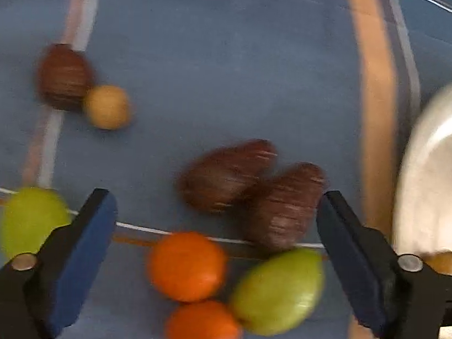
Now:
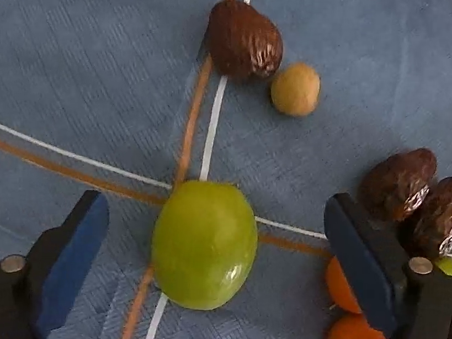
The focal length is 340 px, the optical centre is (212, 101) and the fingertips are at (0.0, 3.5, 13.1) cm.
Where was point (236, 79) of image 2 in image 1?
[66, 107]
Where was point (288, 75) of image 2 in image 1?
[89, 100]
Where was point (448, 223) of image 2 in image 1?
[274, 213]
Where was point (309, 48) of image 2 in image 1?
[134, 66]
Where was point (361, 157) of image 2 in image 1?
[186, 156]
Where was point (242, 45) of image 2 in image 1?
[47, 83]
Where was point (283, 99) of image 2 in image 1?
[92, 119]
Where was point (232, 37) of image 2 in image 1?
[44, 77]
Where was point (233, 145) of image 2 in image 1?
[63, 159]
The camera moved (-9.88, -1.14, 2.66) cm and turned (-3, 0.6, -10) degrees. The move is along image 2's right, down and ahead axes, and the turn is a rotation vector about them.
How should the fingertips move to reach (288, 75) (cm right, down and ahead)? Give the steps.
Match in image 1: (89, 100)
Lens distortion: small
Without the rotation = (89, 100) rotated by (3, -0.6, 10) degrees = (88, 60)
Parallax in x = 88 - 288 = -200 px
Pixels from centre = 88 - 212 = -124 px
Depth = (focal length × move right - pixels from centre × move ahead) / parallax = (340 × (-9.88) - (-124) × 2.66) / (-200) = (-3359.2 - (-329.84)) / (-200) = -3029.36 / (-200) = 15.1 cm
Right of the camera = (x - centre x) × depth / focal length = (288 - 212) × 15.1 / 340 = 3.4 cm
Down from the camera = (y - centre y) × depth / focal length = (75 - 101) × 15.1 / 340 = -1.2 cm
Offset = (right, down, depth) - fingertips = (3.4, -1.2, 15.1) - (0.0, 3.5, 13.1) = (3.4, -4.7, 2.0) cm
If I closed now, would that point be between the fingertips? no
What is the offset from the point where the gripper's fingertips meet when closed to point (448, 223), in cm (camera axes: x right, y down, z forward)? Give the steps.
Match in image 1: (274, 213)
Lens distortion: too large to triangulate
Depth by eye ≈ 13.3 cm
Right of the camera ≈ 12.0 cm
Down from the camera ≈ 6.2 cm
Offset = (right, down, depth) - fingertips = (12.0, 6.2, 13.3) - (0.0, 3.5, 13.1) = (12.0, 2.7, 0.2) cm
If I closed now, would that point be between the fingertips? no
